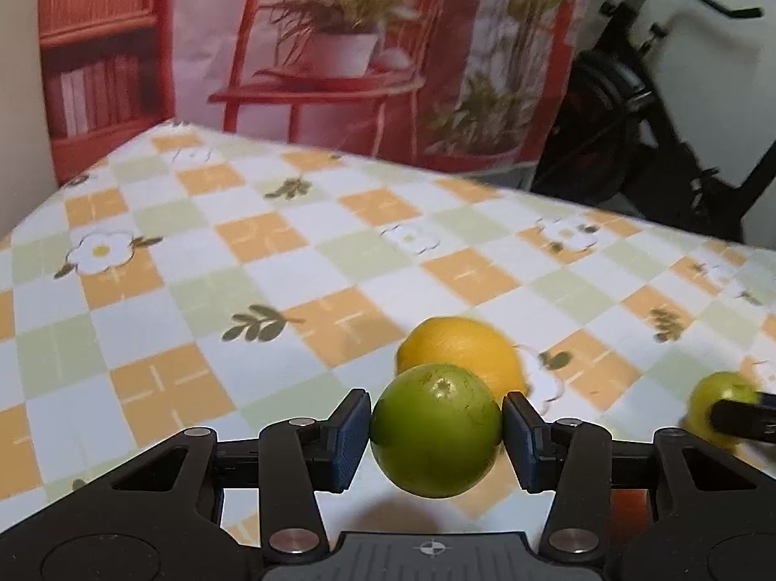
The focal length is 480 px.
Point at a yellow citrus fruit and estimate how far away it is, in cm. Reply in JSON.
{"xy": [473, 345], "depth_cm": 21.5}
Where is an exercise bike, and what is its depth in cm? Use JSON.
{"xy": [596, 159], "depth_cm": 134.1}
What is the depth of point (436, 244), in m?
0.377
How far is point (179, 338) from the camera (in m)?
0.246
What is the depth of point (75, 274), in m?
0.262
